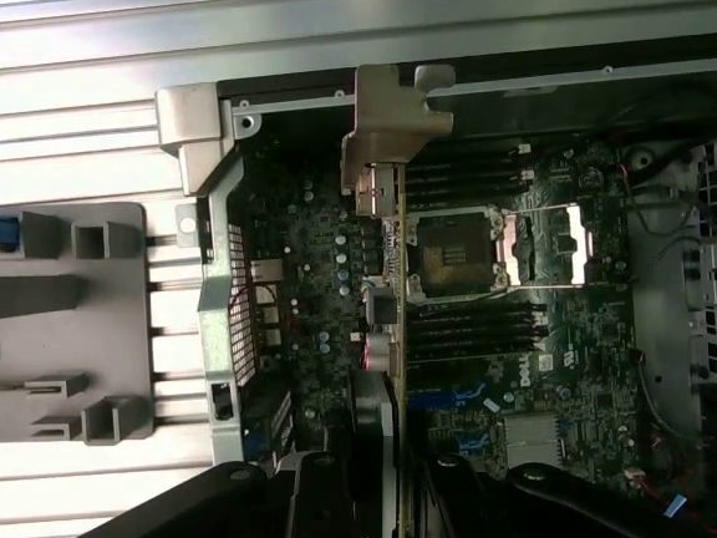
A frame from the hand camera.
<question>Depth check: is point column 87, row 218 in front of point column 229, row 486 from the camera's point of view? (Y/N)</question>
<answer>N</answer>
<question>Depth check: is point column 238, row 196 in front of point column 268, row 363 from the camera's point of view? (Y/N)</question>
<answer>Y</answer>
<question>Depth check: is point column 660, row 453 in front of point column 401, row 478 from the camera's point of view? (Y/N)</question>
<answer>N</answer>
<question>How far into the scene is point column 569, row 160, counting from the camera? Use metres. Just the number.</question>
<answer>0.402</answer>
